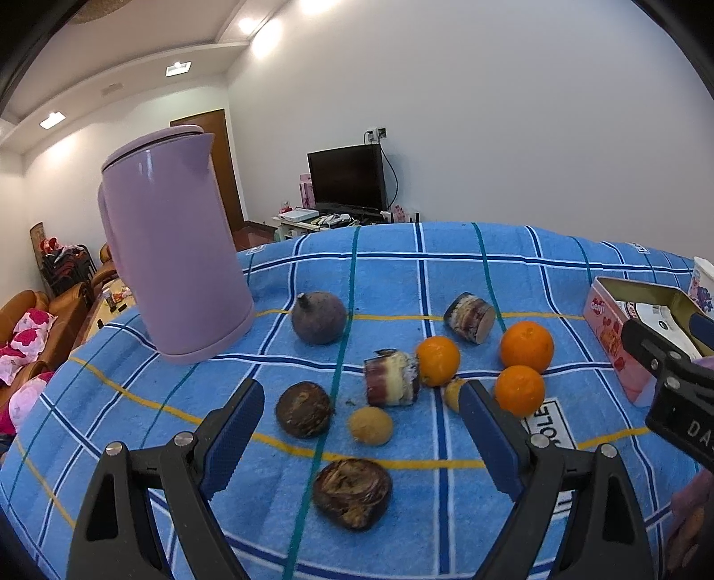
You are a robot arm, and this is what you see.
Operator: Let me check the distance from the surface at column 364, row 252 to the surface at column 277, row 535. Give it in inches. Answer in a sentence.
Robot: The segment joining the surface at column 364, row 252 and the surface at column 277, row 535 has a length of 11.5 inches.
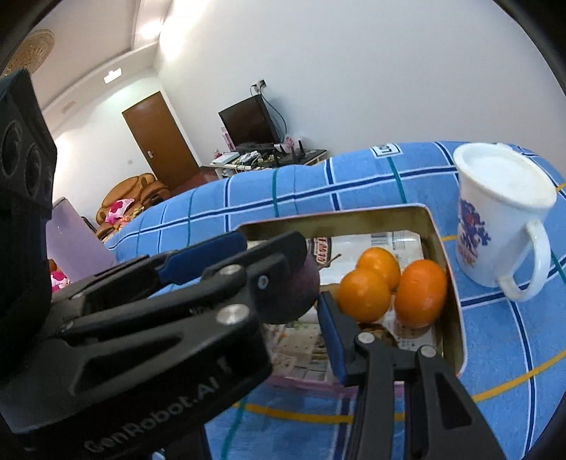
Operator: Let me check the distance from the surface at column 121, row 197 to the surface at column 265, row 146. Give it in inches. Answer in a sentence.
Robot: The segment joining the surface at column 121, row 197 and the surface at column 265, row 146 has a length of 116.1 inches.
